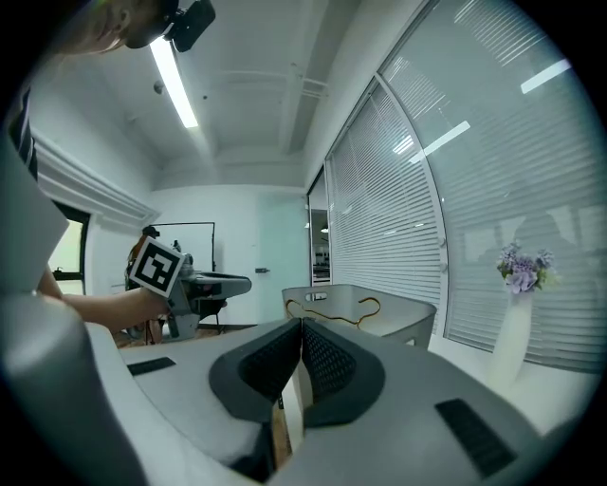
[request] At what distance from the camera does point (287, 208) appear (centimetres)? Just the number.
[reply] 253.9
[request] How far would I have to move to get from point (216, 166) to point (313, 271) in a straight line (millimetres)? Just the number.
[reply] 2780
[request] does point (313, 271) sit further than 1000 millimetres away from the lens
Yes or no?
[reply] yes
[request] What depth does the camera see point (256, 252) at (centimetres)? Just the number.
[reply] 230.9
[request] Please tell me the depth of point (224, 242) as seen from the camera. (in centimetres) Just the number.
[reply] 222.9
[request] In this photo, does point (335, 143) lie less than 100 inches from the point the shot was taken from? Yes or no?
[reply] yes
